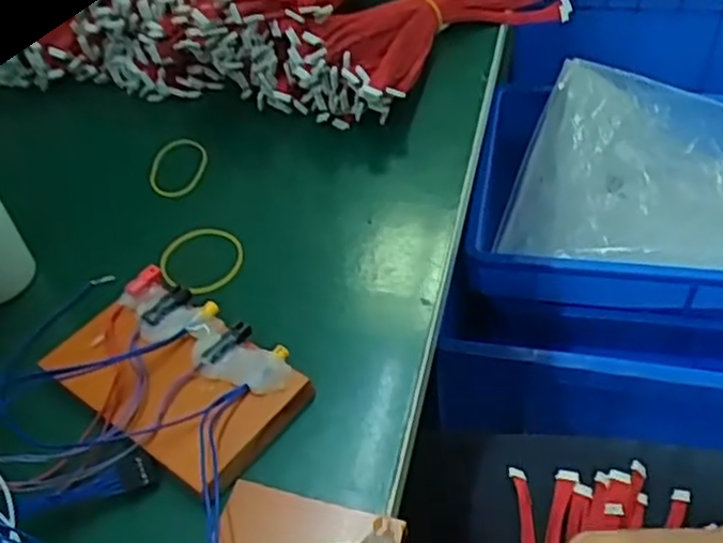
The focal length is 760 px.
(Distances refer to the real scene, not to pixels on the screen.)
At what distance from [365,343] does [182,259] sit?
0.131 m

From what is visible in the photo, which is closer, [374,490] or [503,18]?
[374,490]

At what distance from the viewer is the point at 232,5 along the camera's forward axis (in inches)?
19.32

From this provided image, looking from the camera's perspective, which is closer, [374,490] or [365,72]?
[374,490]

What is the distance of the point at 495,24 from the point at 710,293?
331mm

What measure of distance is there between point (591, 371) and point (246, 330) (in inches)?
17.44

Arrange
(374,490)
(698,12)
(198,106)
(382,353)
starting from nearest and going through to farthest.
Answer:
1. (374,490)
2. (382,353)
3. (198,106)
4. (698,12)

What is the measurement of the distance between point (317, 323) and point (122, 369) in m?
0.096

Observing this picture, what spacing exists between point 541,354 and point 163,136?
39.7 centimetres

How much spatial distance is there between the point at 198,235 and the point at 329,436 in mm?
161

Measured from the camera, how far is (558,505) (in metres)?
0.425

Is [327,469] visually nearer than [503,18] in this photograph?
Yes

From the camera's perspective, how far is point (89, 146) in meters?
0.521

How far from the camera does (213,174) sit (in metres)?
0.491

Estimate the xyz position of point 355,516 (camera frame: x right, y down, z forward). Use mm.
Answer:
(-2, 98, 305)

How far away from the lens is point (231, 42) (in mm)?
503

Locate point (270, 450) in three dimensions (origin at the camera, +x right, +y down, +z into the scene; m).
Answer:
(-0.041, 0.080, 0.338)

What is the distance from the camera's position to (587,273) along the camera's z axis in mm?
718

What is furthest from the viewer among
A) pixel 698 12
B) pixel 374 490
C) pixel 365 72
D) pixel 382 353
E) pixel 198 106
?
pixel 698 12

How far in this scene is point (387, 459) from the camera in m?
0.333

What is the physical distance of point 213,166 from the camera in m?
0.498

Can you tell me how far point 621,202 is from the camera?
80.2 cm

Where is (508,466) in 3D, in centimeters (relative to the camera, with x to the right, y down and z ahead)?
(8.4, 11.2, 43.6)
